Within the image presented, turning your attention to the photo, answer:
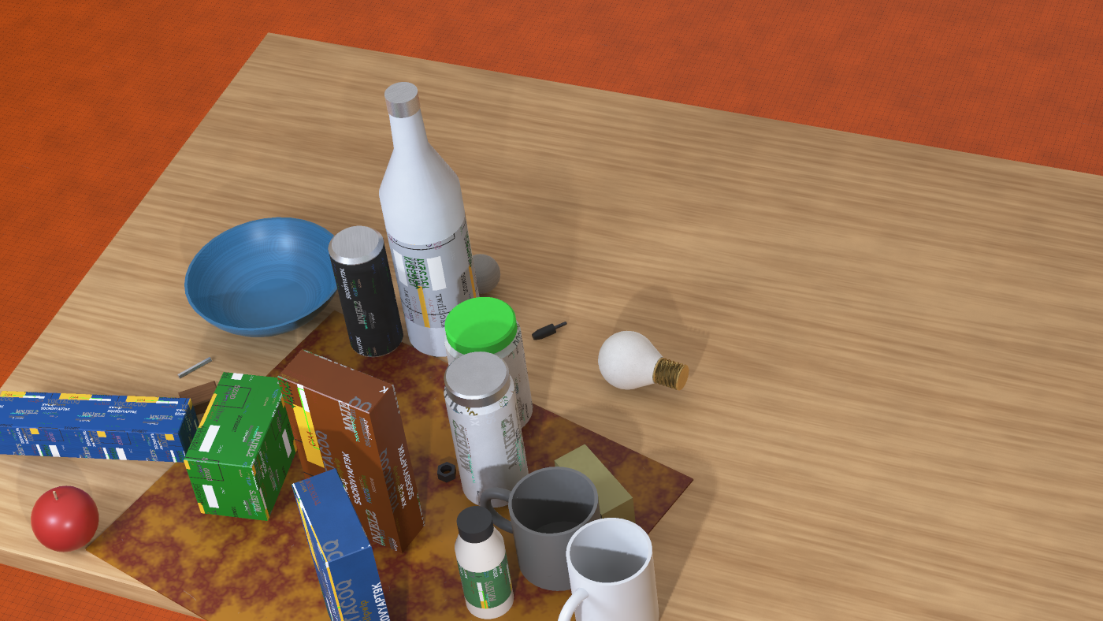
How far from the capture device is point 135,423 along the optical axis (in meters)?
2.011

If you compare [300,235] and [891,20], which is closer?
[300,235]

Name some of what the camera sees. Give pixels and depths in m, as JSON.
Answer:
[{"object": "can", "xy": [365, 291], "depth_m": 2.032}, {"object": "box", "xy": [241, 448], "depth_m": 1.927}]

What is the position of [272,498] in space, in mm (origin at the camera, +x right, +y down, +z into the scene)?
(-257, 173, 1968)

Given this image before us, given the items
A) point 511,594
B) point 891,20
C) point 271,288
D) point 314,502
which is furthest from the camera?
point 891,20

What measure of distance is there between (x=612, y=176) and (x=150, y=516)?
24.15 inches

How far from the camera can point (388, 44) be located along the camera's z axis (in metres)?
3.877

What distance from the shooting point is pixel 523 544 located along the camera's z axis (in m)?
1.846

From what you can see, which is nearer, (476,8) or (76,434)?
(76,434)

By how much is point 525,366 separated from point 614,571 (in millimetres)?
225

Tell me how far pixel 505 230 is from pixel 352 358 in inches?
8.95

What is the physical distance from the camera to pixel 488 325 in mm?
1935

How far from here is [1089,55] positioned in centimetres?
365.8

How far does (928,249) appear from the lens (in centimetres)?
213.3

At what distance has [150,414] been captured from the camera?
201.8cm

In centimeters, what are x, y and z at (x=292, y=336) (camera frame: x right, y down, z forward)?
(-25.8, 2.6, 213.5)

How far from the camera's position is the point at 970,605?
1.821m

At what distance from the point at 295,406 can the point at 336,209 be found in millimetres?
459
